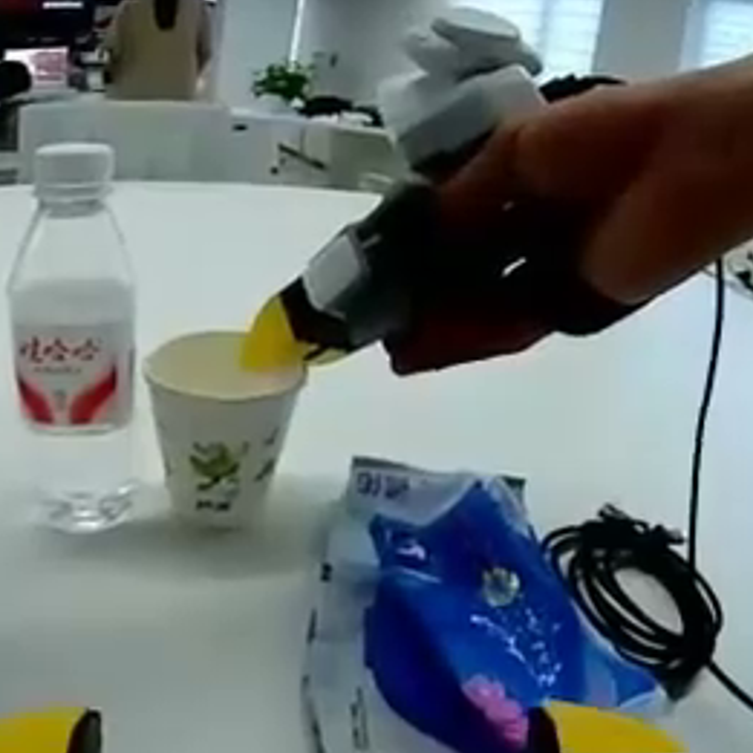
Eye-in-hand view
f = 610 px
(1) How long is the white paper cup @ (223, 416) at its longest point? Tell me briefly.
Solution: 93mm or so.
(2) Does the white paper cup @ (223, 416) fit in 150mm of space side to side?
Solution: yes
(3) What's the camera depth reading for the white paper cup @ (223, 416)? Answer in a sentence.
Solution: It's 258mm away.
